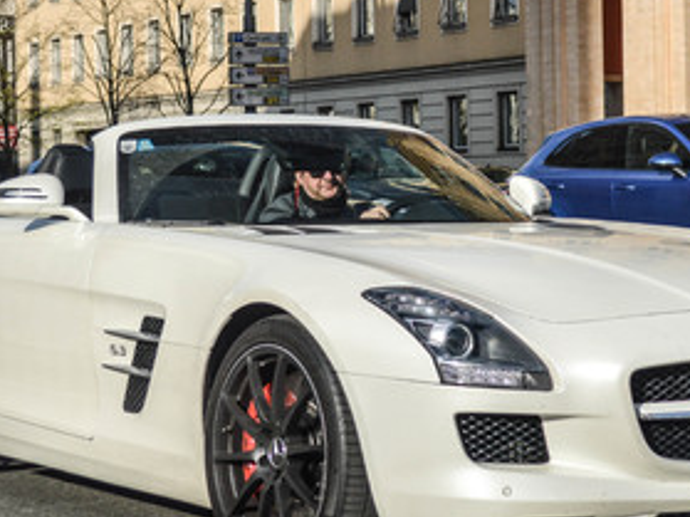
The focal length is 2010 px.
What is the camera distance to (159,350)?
19.2ft

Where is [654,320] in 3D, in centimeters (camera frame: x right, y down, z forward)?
(77, 15, 498)

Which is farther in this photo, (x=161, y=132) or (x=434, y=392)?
(x=161, y=132)

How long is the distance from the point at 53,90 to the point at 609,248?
2919 inches

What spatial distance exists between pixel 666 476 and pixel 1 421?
2805 mm

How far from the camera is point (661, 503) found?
476 cm

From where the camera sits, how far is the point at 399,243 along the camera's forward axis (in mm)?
5750

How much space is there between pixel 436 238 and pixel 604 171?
12.6 meters

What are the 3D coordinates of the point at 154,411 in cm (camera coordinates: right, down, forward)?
(-55, 44, 586)

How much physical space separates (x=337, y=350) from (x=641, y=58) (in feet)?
139

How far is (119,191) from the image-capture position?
259 inches

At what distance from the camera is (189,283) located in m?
5.80

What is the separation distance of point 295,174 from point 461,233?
2.42 feet

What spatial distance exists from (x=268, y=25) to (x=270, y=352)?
194 ft

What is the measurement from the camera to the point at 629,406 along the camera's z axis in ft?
15.7

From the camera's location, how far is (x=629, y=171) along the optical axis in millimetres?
17961

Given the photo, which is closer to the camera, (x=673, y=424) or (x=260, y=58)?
(x=673, y=424)

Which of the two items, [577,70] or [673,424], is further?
[577,70]

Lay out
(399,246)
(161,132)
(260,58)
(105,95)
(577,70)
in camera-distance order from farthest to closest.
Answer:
(105,95) → (577,70) → (260,58) → (161,132) → (399,246)

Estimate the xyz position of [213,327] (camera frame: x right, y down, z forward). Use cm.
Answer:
(-36, 19, 560)

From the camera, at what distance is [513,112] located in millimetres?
52235

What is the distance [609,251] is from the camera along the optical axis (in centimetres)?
575

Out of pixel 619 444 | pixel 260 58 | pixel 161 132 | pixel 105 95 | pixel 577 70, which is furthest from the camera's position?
pixel 105 95
